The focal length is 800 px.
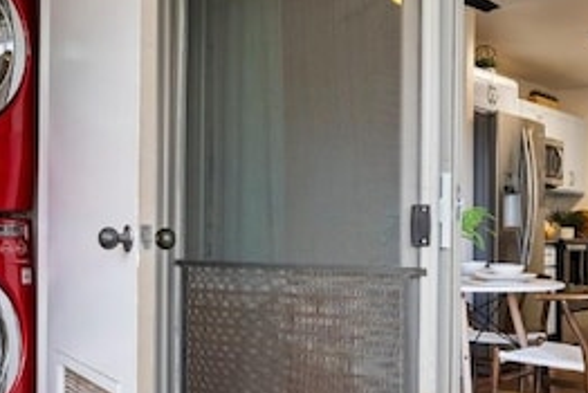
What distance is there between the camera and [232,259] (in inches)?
93.8

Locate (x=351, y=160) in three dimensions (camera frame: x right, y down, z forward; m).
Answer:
(0.15, -0.09, 2.14)

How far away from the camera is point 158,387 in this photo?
2505 millimetres

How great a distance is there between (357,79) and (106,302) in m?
0.87

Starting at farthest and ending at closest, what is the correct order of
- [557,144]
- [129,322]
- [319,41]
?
[557,144]
[319,41]
[129,322]

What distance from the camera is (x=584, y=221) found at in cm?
741

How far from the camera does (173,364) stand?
250 centimetres

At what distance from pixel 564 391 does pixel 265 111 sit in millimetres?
3310

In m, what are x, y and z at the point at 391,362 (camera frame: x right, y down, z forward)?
(0.25, 0.43, 2.04)

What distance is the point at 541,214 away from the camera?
20.7 feet

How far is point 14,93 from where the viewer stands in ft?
8.18

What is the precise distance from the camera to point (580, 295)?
3.31 metres

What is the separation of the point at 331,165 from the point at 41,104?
1017mm

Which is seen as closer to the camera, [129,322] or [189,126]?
[129,322]

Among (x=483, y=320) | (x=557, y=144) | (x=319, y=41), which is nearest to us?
(x=319, y=41)

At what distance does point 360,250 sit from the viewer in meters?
2.11

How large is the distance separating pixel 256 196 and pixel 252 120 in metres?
0.23

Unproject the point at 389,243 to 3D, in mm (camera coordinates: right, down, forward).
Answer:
(240, 123, 2058)

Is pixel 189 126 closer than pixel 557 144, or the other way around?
pixel 189 126

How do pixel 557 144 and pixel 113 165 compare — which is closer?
pixel 113 165

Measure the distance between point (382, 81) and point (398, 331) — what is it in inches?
25.2

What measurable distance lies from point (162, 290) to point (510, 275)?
5.68 ft

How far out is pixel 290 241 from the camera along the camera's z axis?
7.38ft
